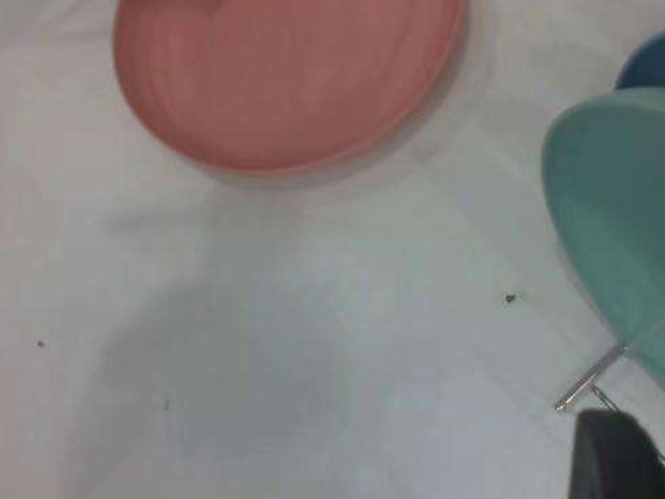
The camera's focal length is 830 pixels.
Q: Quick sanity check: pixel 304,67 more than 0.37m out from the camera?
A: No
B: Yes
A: B
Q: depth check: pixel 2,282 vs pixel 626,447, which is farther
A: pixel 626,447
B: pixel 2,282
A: B
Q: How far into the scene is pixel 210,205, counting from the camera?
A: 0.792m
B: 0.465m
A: B
